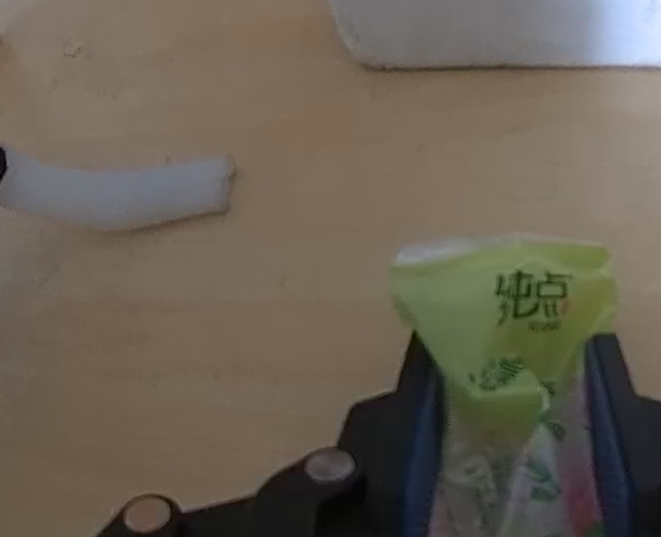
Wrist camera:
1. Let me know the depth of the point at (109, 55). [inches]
Its depth is about 13.3 inches.
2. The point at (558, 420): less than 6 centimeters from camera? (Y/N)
N
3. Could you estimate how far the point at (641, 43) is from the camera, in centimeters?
Maybe 18.7 centimeters.
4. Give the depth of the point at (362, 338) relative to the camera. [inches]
6.8 inches from the camera.
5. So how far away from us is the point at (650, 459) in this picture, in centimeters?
Depth: 7.6 centimeters.
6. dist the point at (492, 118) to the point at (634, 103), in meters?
~0.051 meters
